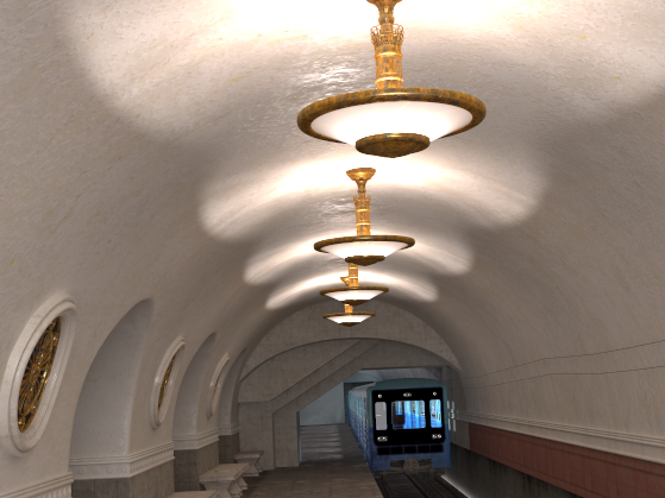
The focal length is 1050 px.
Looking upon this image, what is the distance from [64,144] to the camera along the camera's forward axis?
19.6ft

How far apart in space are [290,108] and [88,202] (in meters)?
1.71

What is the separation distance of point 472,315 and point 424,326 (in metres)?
6.19

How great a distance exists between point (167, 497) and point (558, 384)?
18.5 ft

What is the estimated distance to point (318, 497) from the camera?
1842 cm

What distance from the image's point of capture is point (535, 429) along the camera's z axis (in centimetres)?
1674

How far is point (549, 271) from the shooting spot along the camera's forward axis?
11.9 m

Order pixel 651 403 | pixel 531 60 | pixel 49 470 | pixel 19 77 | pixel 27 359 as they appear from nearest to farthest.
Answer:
pixel 19 77
pixel 531 60
pixel 27 359
pixel 49 470
pixel 651 403

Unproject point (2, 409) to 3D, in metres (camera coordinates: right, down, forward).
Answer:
(-2.24, 1.09, 7.19)

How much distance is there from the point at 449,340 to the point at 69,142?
18.4m

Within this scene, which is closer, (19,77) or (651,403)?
(19,77)

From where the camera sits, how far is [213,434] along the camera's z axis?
20386mm

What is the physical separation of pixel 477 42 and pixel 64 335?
3.87 metres

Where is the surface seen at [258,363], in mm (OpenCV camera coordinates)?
(-1717, 2667, 24577)

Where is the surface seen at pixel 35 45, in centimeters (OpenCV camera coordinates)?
(-133, -91, 479)

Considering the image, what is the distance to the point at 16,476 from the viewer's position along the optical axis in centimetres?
772

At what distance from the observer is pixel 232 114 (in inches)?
294

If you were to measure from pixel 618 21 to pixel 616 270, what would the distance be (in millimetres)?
4491

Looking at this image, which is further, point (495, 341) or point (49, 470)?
point (495, 341)

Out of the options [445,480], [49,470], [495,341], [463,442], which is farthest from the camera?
[445,480]

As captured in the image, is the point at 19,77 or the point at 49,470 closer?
the point at 19,77

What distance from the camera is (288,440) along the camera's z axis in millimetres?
26769

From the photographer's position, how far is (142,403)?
41.3 ft
